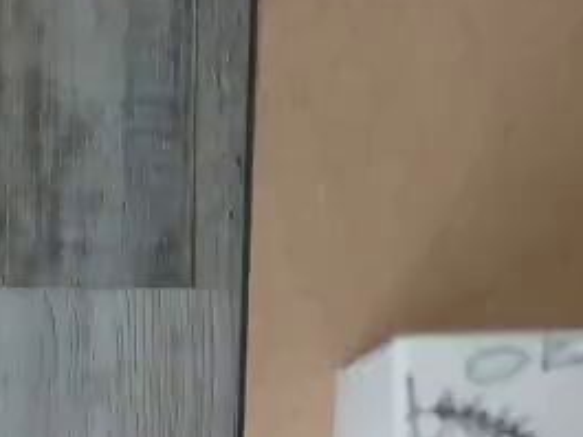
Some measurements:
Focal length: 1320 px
Q: What is the distance between the camera and pixel (368, 295)? Roughly is fine.
A: 30 cm
Q: What is the distance between the camera and pixel (82, 394)? Roughly is fine.
A: 37 cm
Q: What is the distance between the camera and pixel (507, 207)? Roughly is fine.
A: 30 cm
Q: What is the distance between the camera and pixel (216, 139)? Roughly is fine.
A: 38 cm
Q: What is the distance between the camera and pixel (249, 95)? Roughly is fine.
A: 37 cm
